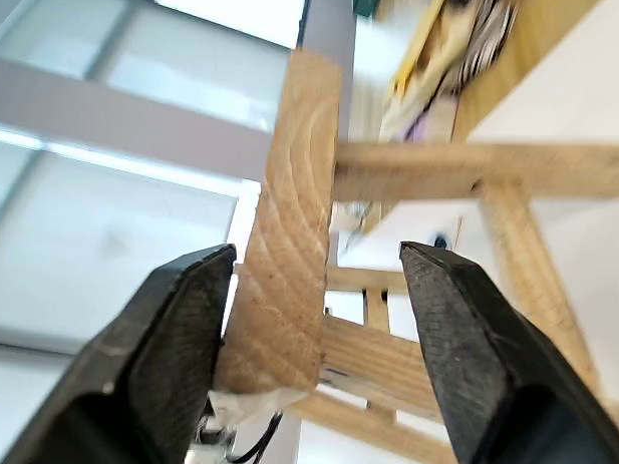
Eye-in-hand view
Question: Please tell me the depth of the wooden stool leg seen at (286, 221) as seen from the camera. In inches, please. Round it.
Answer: About 4 inches.

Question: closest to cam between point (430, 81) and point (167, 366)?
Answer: Should be point (167, 366).

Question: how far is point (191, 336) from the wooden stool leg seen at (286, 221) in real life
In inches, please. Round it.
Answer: My estimate is 2 inches.

